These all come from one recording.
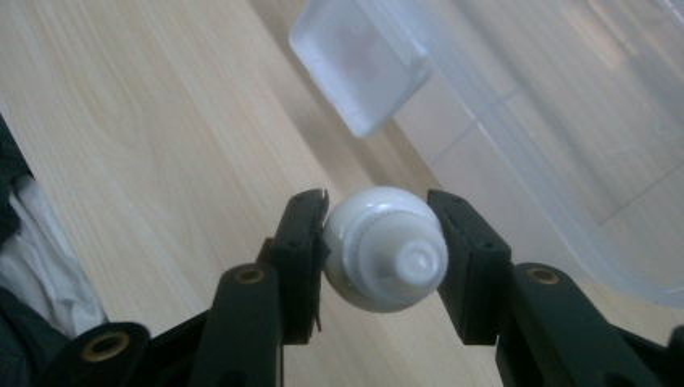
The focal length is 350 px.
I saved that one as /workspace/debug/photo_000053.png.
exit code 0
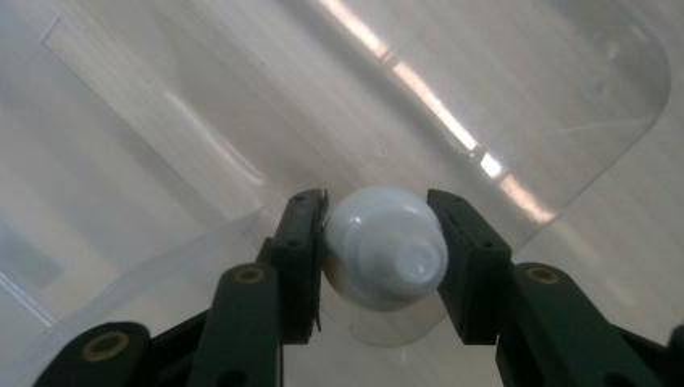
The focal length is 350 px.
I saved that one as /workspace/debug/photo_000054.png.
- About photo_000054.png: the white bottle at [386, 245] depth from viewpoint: 7.1 centimetres
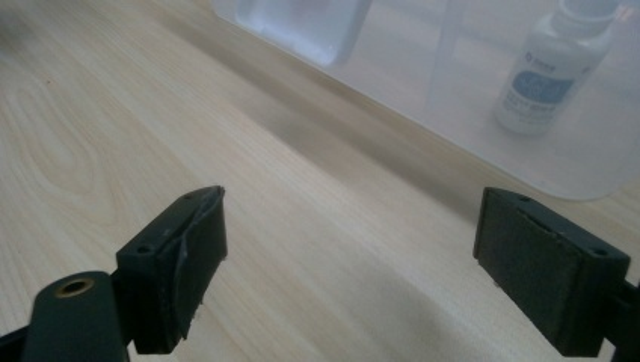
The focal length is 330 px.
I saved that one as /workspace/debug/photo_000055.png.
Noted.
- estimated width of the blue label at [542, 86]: 1.3 centimetres
